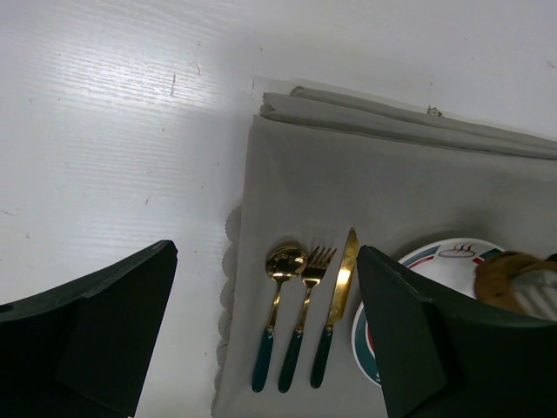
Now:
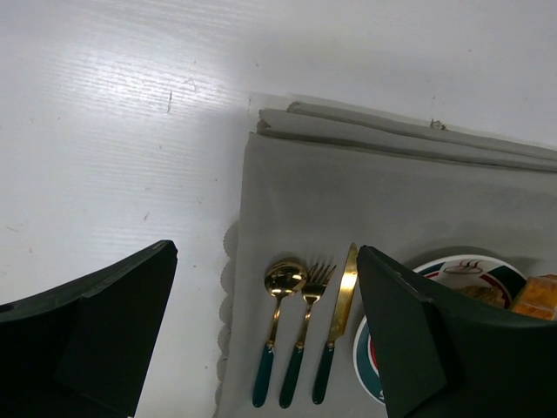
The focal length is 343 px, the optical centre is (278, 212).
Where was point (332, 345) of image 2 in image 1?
[330, 329]
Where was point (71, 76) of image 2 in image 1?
[72, 56]
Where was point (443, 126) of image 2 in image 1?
[439, 113]
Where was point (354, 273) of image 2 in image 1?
[353, 258]
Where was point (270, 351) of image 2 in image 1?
[270, 336]
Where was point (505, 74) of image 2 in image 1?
[499, 62]
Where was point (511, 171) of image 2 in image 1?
[503, 157]
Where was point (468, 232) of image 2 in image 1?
[462, 216]
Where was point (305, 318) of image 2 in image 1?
[304, 302]
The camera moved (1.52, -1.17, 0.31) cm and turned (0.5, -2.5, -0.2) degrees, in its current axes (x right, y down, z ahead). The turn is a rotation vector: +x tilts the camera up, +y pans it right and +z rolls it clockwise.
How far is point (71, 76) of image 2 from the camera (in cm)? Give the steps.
Match in image 1: (72, 56)
Lens distortion: small
With the camera's turn undone = (72, 56) rotated by (-0.5, 2.5, 0.2) degrees = (93, 63)
Shift in x = 93 - 71 = 22 px
Pixels from centre = 93 - 278 = -185 px
Depth = (focal length * move right - pixels from centre * move ahead) / shift = (343 * 1.52 - (-185) * 0.31) / 22 = (521.36 - (-57.35)) / 22 = 578.71 / 22 = 26.3 cm
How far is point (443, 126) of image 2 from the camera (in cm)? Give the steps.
Match in image 1: (439, 113)
Lens distortion: small
With the camera's turn undone = (439, 113) rotated by (-0.5, 2.5, 0.2) degrees = (458, 115)
Shift in x = 458 - 443 = 15 px
Pixels from centre = 458 - 278 = 180 px
Depth = (focal length * move right - pixels from centre * move ahead) / shift = (343 * 1.52 - 180 * 0.31) / 15 = (521.36 - 55.8) / 15 = 465.56 / 15 = 31.0 cm
